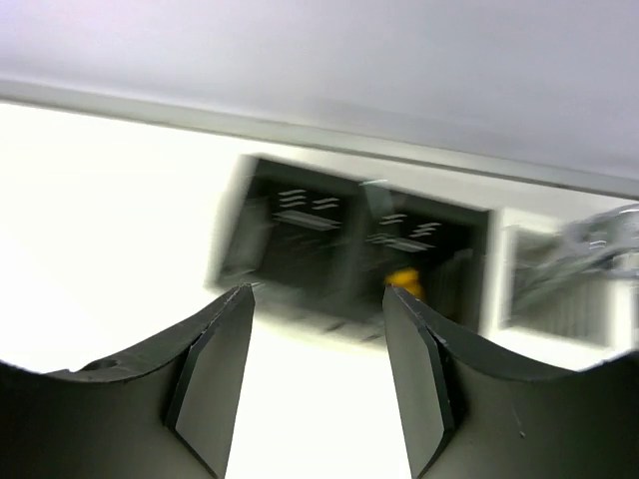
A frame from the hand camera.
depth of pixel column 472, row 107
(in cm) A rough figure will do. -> 39 cm
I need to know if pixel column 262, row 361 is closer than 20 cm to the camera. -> no
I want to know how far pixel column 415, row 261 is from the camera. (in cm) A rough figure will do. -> 39 cm
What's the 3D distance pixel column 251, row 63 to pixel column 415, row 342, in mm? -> 367 mm
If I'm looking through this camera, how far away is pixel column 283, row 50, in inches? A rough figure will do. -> 15 in
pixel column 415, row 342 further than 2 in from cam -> yes
